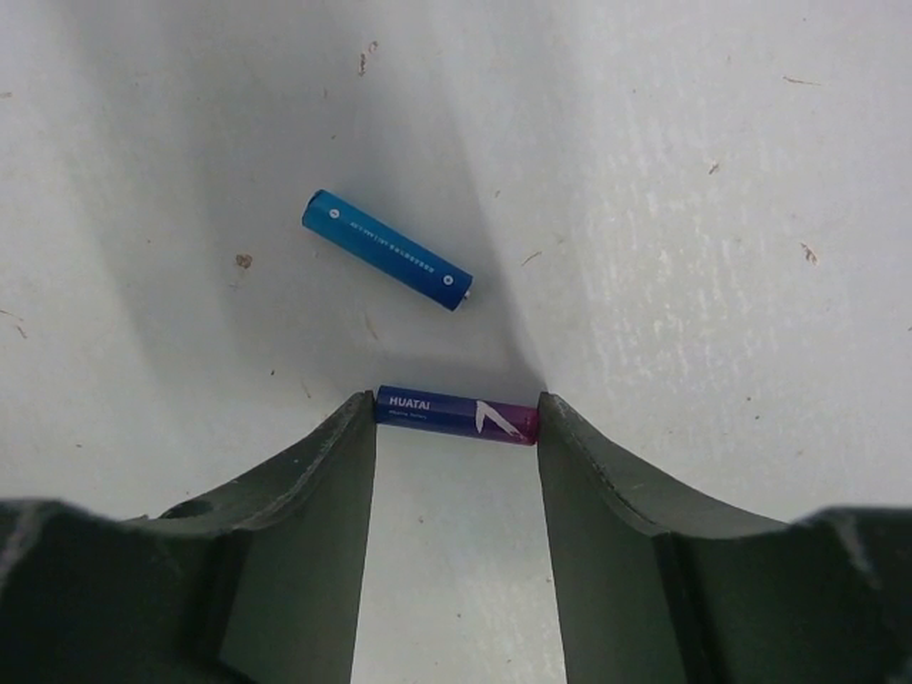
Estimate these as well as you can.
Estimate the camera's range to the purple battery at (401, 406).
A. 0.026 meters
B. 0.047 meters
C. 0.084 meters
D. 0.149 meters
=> D.
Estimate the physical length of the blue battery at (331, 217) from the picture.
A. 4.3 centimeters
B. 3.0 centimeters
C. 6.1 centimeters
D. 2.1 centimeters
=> A.
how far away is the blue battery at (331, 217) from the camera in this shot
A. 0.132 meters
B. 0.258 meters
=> A.
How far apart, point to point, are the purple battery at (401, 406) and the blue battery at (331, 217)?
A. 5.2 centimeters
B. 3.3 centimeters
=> A.
